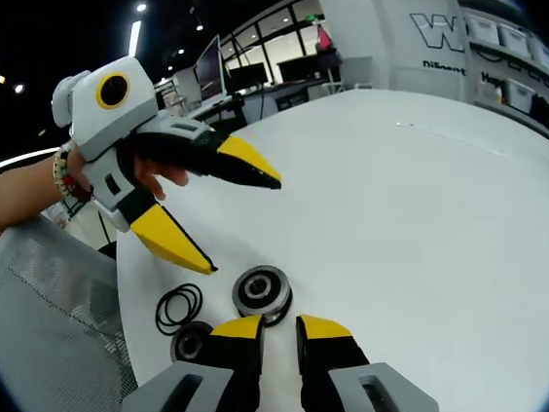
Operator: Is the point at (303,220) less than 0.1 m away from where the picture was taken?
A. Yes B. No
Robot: B. No
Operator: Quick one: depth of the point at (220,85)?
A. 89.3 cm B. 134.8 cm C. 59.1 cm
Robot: C. 59.1 cm
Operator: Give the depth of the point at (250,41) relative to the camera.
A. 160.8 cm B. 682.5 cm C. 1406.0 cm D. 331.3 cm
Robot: D. 331.3 cm
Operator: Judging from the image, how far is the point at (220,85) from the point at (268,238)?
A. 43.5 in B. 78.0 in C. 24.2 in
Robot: C. 24.2 in
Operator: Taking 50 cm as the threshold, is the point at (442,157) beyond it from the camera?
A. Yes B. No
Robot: B. No
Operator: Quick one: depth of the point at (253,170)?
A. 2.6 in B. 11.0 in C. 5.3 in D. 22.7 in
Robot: C. 5.3 in
